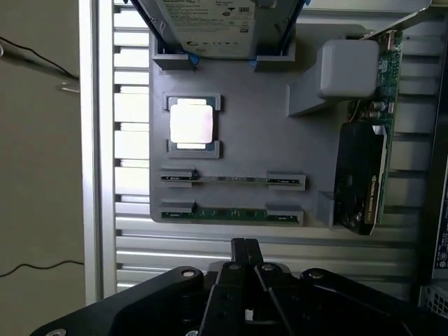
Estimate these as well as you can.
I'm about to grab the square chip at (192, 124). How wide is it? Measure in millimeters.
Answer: I'd estimate 43 millimeters.
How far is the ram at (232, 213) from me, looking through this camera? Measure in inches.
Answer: It's 11.3 inches away.
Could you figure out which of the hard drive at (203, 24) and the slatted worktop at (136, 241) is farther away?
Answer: Probably the slatted worktop.
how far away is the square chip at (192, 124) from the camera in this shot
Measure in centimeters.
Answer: Approximately 27.3 centimeters.
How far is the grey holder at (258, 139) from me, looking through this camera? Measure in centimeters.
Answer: Close to 28.6 centimeters.
